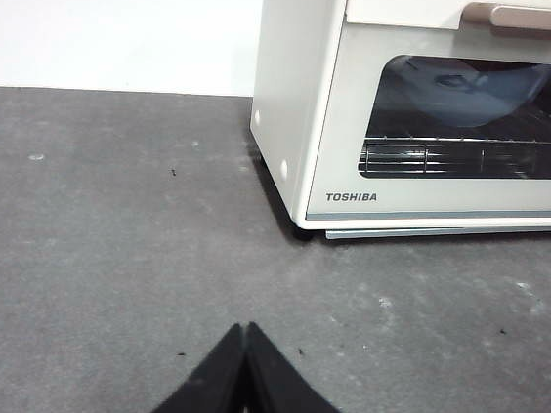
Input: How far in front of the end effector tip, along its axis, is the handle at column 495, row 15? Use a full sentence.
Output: The along-axis distance from the fingertips to the handle at column 495, row 15 works out to 17.3 cm.
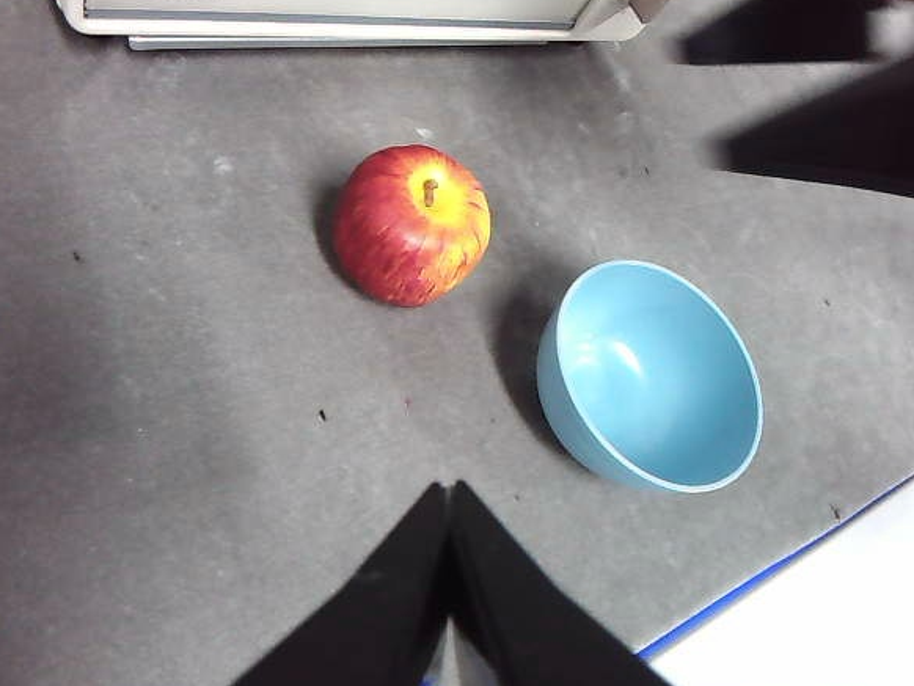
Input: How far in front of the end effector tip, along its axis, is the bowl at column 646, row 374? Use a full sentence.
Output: The along-axis distance from the fingertips to the bowl at column 646, row 374 works out to 26.9 cm.
